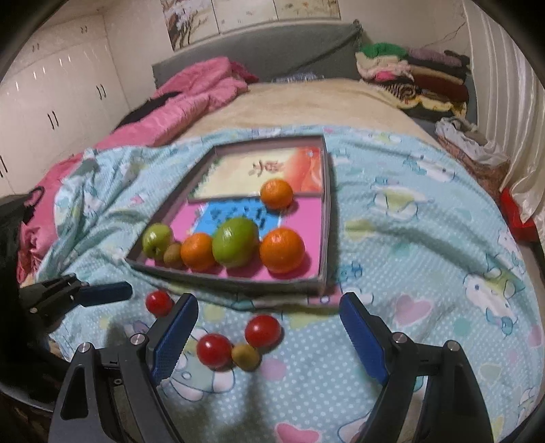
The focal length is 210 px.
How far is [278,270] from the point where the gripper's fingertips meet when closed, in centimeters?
5.2

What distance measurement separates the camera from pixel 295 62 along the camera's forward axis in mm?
1350

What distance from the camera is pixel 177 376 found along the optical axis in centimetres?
14.3

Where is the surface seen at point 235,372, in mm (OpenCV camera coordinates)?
(-29, 111, 147)

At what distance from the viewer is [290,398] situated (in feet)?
0.393

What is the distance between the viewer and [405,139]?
34.8 centimetres

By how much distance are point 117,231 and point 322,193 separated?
0.349 meters

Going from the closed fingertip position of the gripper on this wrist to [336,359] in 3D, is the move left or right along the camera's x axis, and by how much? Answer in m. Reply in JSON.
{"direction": "right", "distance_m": 0.049}

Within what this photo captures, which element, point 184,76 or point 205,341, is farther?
point 184,76

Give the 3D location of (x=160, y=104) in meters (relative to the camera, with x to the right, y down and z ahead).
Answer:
(-0.765, -0.938, 1.083)

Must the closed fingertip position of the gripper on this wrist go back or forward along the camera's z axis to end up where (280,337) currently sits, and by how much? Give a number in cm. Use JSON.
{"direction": "forward", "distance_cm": 3.0}

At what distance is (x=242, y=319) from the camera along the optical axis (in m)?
0.176

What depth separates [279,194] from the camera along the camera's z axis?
237 millimetres

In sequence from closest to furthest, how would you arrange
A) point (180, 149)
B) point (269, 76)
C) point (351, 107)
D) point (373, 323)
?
point (373, 323) → point (180, 149) → point (351, 107) → point (269, 76)

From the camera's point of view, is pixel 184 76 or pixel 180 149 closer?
pixel 180 149

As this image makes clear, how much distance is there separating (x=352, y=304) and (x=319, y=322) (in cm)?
6.8

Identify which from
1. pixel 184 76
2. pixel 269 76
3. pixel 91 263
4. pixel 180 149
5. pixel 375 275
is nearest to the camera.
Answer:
pixel 375 275

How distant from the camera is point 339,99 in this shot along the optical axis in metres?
0.671

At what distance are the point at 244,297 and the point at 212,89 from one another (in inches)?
56.87

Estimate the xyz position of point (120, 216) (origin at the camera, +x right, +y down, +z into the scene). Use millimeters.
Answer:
(-275, -40, 311)

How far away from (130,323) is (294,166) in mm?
309

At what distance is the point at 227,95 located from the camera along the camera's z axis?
3.185 feet

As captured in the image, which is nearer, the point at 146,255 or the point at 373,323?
the point at 373,323

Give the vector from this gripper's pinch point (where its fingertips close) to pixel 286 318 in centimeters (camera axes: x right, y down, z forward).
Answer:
(1.3, 3.2, 4.2)

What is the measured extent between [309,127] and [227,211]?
316mm

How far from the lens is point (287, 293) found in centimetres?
16.6
